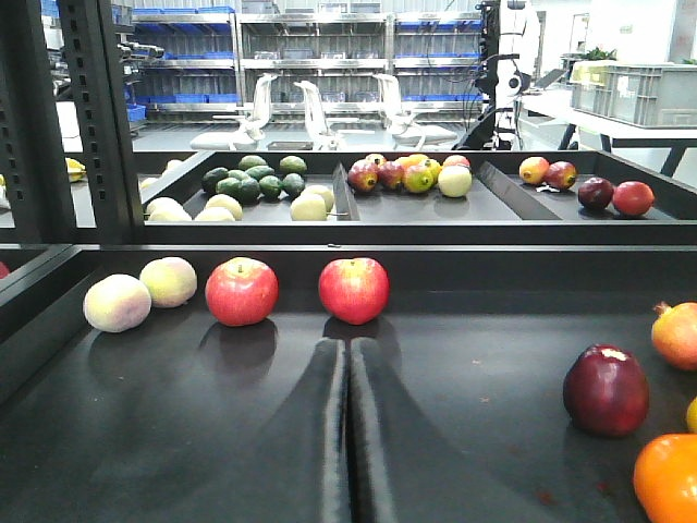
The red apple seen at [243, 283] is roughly 9.7 centimetres across.
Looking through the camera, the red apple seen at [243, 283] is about 71.4 centimetres away.
